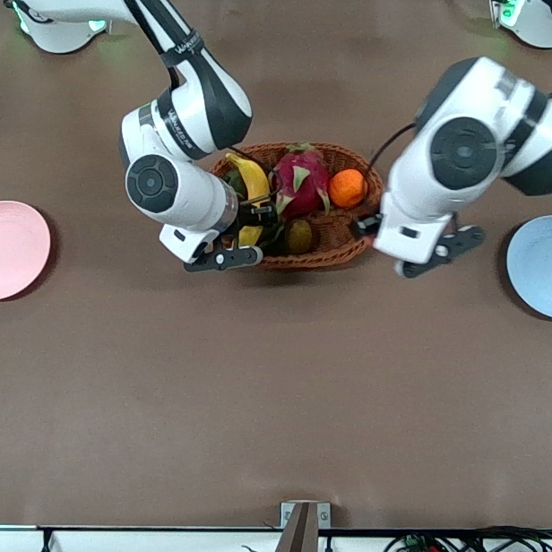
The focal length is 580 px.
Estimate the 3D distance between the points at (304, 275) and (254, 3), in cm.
65.3
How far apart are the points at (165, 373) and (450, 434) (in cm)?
51.1
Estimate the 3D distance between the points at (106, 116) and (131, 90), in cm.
8.0
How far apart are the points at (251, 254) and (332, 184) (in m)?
0.280
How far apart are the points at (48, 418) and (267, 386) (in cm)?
38.3
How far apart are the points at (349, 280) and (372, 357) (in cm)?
15.0
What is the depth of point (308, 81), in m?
1.247
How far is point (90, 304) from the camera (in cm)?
109.8
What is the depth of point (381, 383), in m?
1.033
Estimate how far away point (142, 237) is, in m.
1.142
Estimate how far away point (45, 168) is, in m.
1.202
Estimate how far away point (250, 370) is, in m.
1.048
